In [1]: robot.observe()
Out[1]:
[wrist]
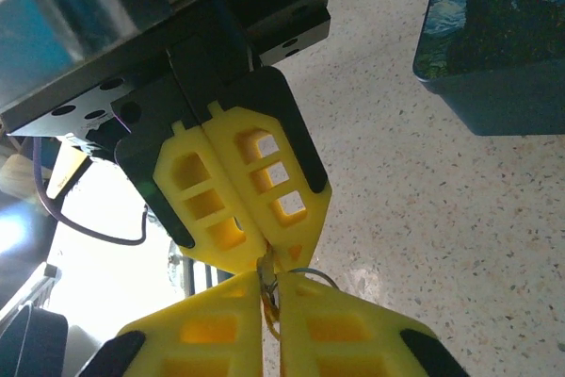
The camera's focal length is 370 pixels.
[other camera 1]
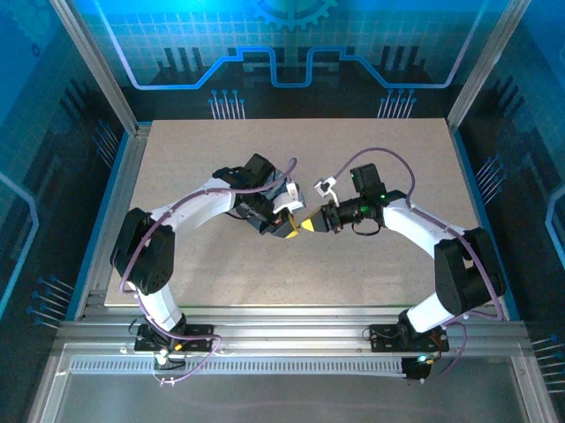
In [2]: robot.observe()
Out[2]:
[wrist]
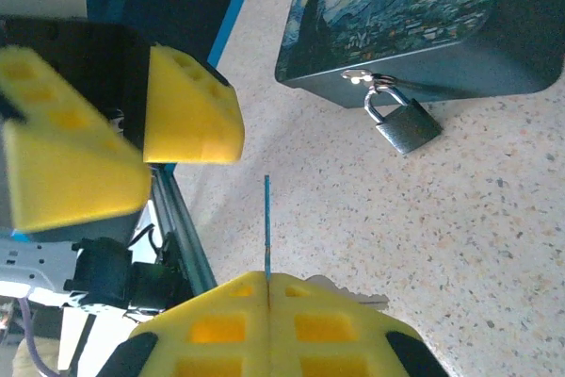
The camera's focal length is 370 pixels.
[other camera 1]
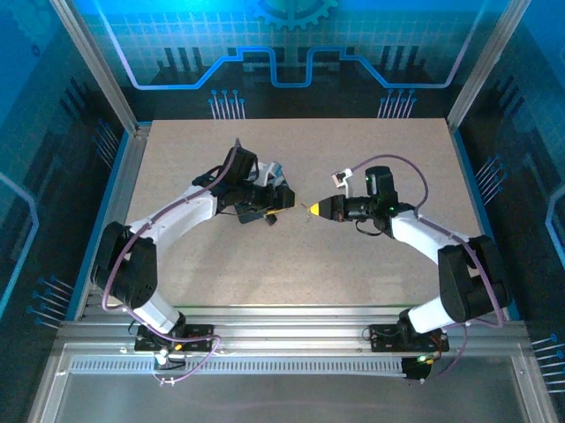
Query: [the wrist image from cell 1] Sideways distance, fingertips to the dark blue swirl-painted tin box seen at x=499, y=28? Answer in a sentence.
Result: Taken left-right from the claw, the dark blue swirl-painted tin box seen at x=499, y=28 is located 4.4 inches right.
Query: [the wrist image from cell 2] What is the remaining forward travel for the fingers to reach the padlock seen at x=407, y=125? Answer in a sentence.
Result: The approach depth from the fingertips to the padlock seen at x=407, y=125 is about 6.1 inches.
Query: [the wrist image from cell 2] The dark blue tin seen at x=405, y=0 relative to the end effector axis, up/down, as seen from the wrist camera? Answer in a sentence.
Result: The up/down move of the end effector in its own frame that lines it up with the dark blue tin seen at x=405, y=0 is 2.3 inches up.
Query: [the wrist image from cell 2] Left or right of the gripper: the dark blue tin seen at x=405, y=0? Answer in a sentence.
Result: For alignment with the dark blue tin seen at x=405, y=0, the direction of travel is right.
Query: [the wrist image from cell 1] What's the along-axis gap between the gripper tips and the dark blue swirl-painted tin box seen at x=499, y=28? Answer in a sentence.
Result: The forward distance from the fingertips along the gripper's axis to the dark blue swirl-painted tin box seen at x=499, y=28 is 4.6 inches.
